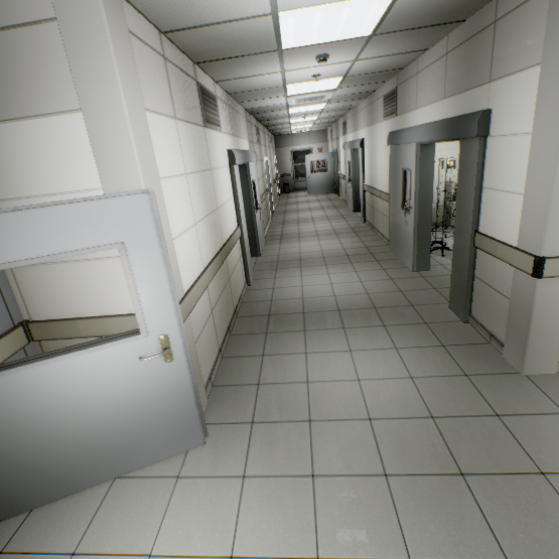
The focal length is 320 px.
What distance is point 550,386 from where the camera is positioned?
2.97 meters

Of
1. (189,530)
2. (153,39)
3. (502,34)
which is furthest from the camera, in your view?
(502,34)

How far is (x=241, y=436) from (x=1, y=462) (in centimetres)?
164

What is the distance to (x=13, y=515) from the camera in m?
2.23

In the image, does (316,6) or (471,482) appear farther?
(316,6)

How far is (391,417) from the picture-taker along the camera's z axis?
280 cm

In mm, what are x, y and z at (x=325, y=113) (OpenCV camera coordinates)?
(1467, -5333, 10141)

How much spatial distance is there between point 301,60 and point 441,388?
13.4 ft

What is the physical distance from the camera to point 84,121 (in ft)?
6.61

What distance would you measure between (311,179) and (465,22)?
534 inches

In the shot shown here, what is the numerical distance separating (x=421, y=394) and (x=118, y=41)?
357cm

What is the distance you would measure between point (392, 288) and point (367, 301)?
0.62m

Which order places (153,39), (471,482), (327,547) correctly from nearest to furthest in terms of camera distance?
(327,547), (471,482), (153,39)

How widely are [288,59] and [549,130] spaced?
2.90 meters

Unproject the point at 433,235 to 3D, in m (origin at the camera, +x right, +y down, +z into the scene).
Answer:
(3.61, -1.06, 7.69)

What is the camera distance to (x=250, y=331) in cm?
434

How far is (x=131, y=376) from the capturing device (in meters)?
2.26

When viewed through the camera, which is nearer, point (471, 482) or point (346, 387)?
point (471, 482)

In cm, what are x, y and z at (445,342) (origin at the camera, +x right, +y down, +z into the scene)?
(184, 70, 370)

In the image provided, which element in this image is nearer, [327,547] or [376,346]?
[327,547]

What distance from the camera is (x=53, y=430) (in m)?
2.16

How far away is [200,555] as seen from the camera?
1.97 metres

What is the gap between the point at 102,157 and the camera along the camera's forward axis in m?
2.07
